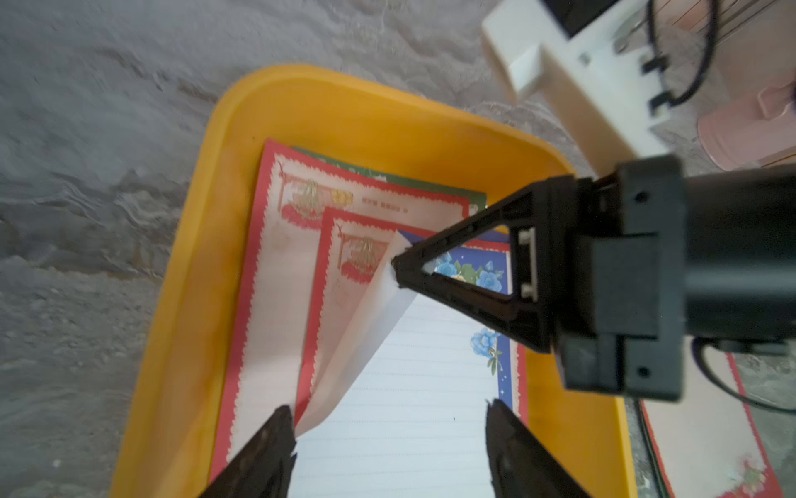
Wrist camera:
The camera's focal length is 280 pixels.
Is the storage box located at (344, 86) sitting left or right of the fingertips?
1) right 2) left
2
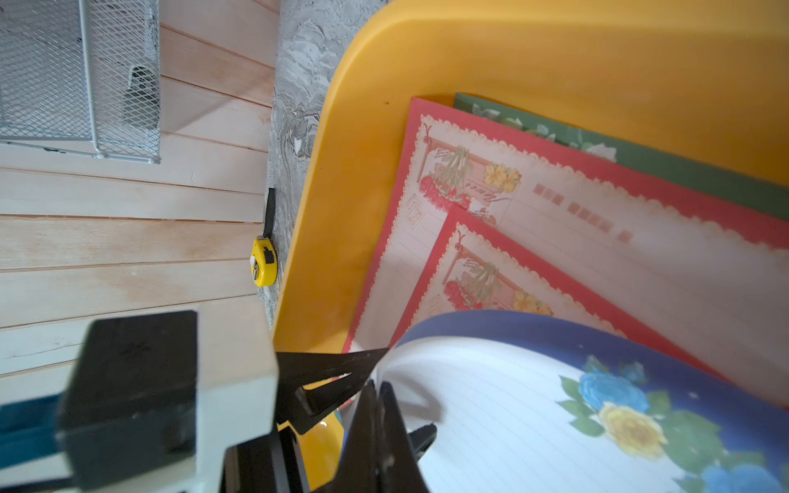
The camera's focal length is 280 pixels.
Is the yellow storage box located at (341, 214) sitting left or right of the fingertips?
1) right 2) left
2
